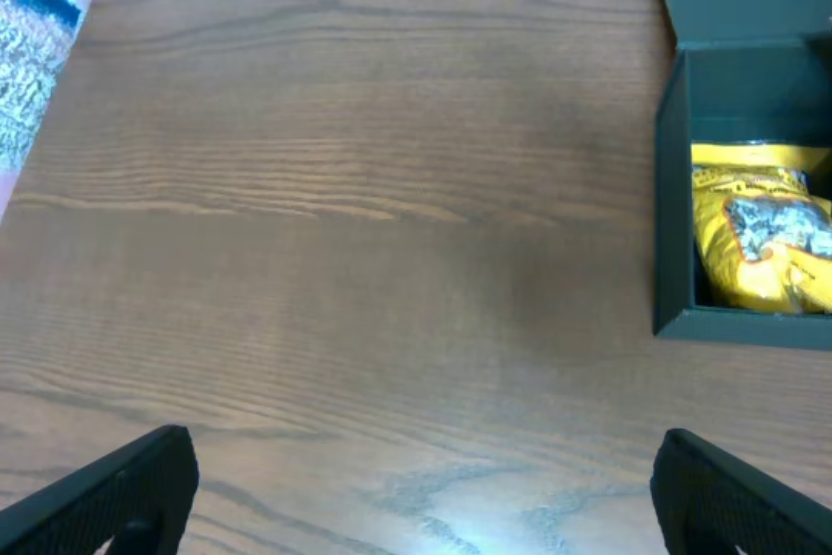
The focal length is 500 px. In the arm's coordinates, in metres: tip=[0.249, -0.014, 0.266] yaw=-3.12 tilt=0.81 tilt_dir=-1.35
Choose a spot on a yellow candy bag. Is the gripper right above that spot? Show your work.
Yellow candy bag: pixel (783, 262)
Going straight down, the gripper lands at: (499, 452)
Gap right in the image ~ 0.169 m
Gap up in the image ~ 0.102 m
Image right, in the arm's axes = (cos(yaw), sin(yaw)) = (cos(-3.12), sin(-3.12)) = (-1.000, -0.022)
Image up, in the arm's axes = (-sin(yaw), cos(yaw)) = (0.022, -1.000)
Move = gap right * image right + gap up * image up = 0.169 * (-1.000, -0.022) + 0.102 * (0.022, -1.000) = (-0.167, -0.106) m
Goal = tip + move = (0.249, -0.014) + (-0.167, -0.106) = (0.082, -0.120) m
Length of the move = sqrt((-0.167)**2 + (-0.106)**2) = 0.198 m
Lined up (within 0.02 m)? 0.198 >= 0.02, so no
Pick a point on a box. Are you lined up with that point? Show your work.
Box: pixel (771, 84)
Going straight down, the gripper lands at: (499, 452)
Gap right in the image ~ 0.195 m
Gap up in the image ~ 0.234 m
Image right, in the arm's axes = (cos(yaw), sin(yaw)) = (cos(-3.12), sin(-3.12)) = (-1.000, -0.022)
Image up, in the arm's axes = (-sin(yaw), cos(yaw)) = (0.022, -1.000)
Move = gap right * image right + gap up * image up = 0.195 * (-1.000, -0.022) + 0.234 * (0.022, -1.000) = (-0.190, -0.238) m
Goal = tip + move = (0.249, -0.014) + (-0.190, -0.238) = (0.059, -0.252) m
Length of the move = sqrt((-0.190)**2 + (-0.238)**2) = 0.305 m
Lined up (within 0.02 m)? 0.305 >= 0.02, so no
